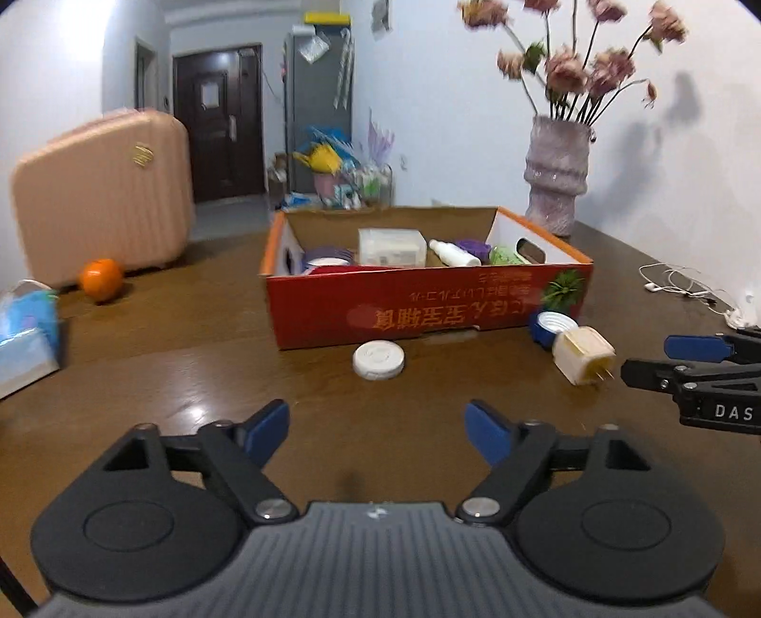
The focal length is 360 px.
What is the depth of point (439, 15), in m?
1.177
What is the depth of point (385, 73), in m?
1.890
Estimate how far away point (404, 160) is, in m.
1.866
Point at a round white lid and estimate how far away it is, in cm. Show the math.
Pixel: (376, 359)
Endpoints: (353, 360), (404, 360)
Apparent size = 404 - 353 = 51 px
Actual size ~ 4.1 cm
Depth = focal length * actual size / apparent size = 360 * 4.1 / 51 = 28.9 cm
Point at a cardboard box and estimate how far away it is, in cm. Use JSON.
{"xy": [395, 303], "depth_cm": 30.3}
